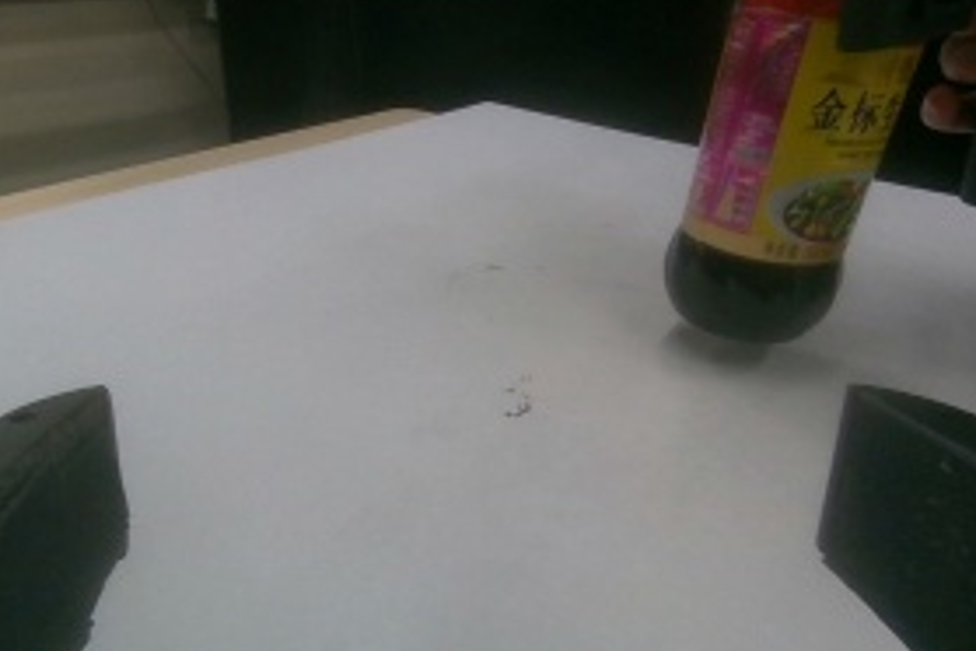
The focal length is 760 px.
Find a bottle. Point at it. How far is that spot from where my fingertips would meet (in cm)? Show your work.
Where the fingertips would meet: at (460, 418), depth ≈ 11.4 cm
Bottle: at (809, 96), depth ≈ 24.8 cm
Forward = object depth − fingertip depth = 24.8 − 11.4 = 13.4 cm
Right of the fingertips ≈ 12.6 cm
Down from the fingertips ≈ -9.7 cm
Straight-line distance = √(forward² + right² + down²) = √(13.4² + 12.6² + (-9.7)²) = 20.8 cm
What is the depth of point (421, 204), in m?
0.47
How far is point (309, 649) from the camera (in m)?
0.19
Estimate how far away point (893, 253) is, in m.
0.44
